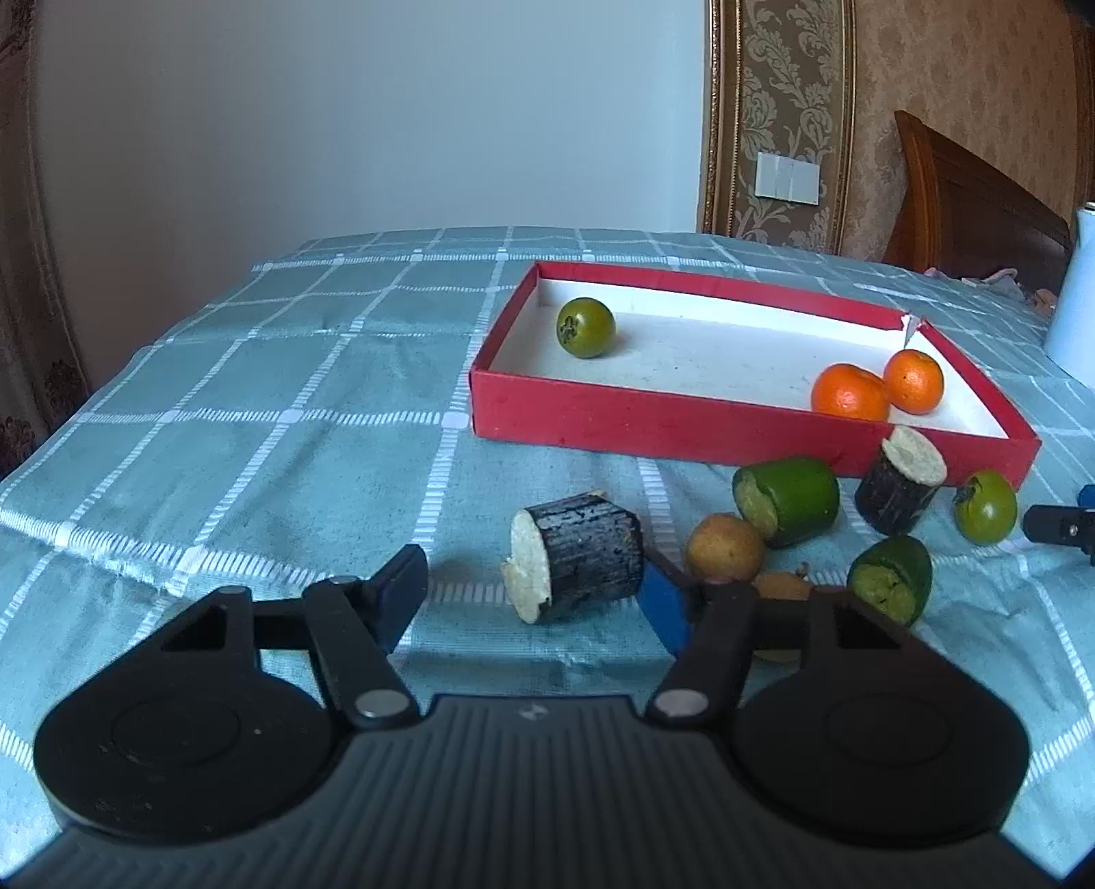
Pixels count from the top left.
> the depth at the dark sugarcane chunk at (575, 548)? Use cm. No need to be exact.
14
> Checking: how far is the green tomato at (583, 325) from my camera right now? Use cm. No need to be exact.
28
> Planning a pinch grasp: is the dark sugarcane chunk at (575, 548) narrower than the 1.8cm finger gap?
no
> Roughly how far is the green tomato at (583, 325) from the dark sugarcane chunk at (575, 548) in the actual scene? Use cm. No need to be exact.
17
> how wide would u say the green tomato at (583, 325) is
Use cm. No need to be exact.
3
